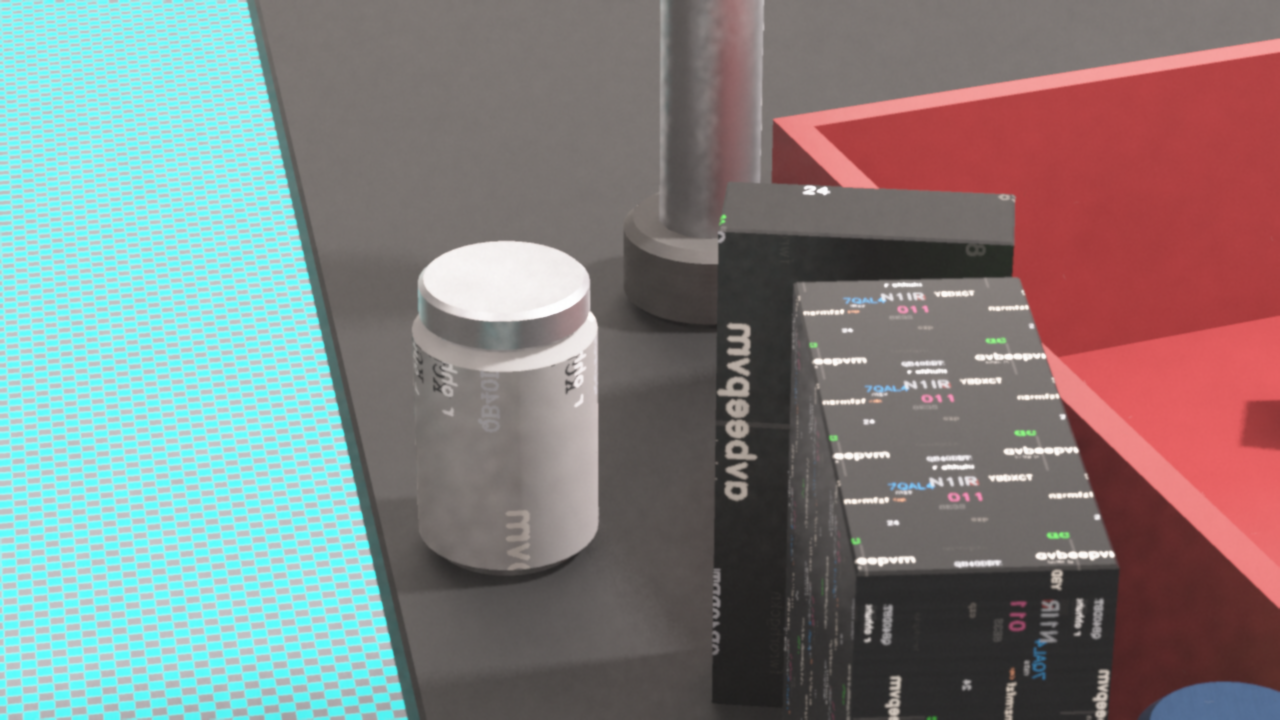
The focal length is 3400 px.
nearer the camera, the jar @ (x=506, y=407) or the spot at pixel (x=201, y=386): the jar @ (x=506, y=407)
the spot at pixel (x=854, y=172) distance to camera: 1.22m
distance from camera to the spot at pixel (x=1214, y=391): 1.32m
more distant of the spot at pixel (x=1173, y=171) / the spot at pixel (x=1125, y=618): the spot at pixel (x=1173, y=171)
